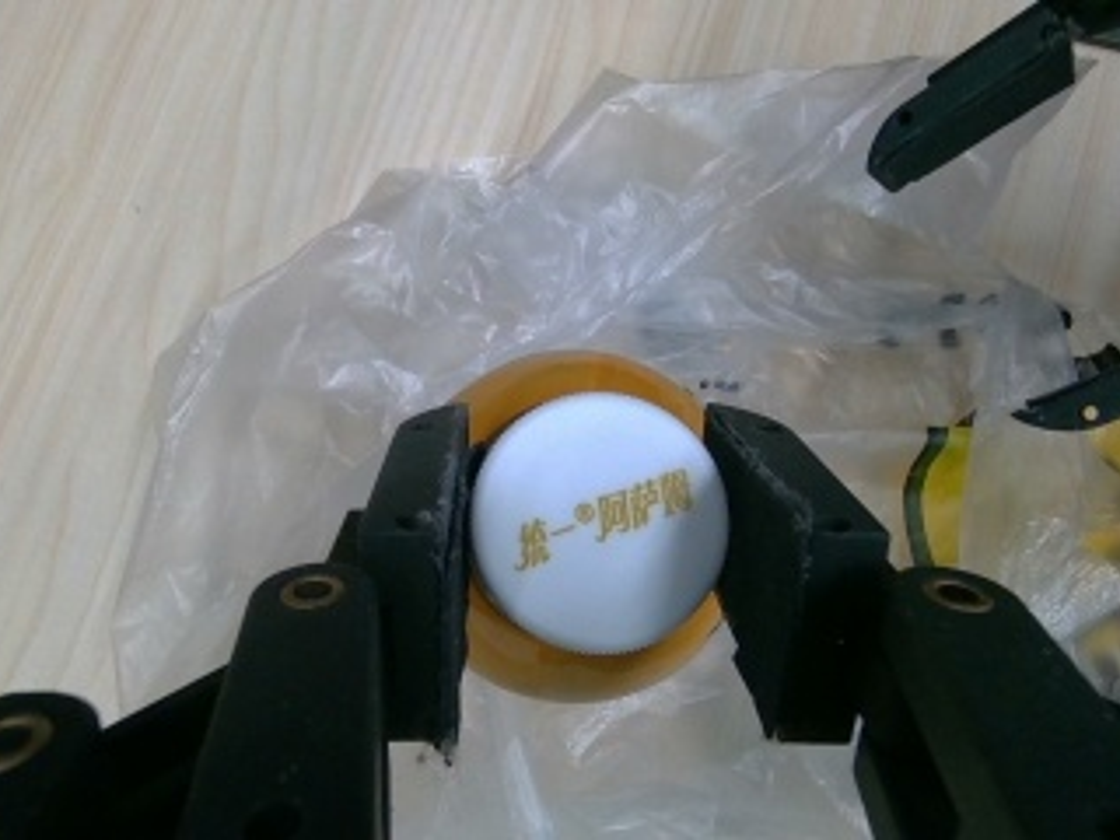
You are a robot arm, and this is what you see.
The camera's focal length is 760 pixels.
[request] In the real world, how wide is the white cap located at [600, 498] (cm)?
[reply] about 3 cm
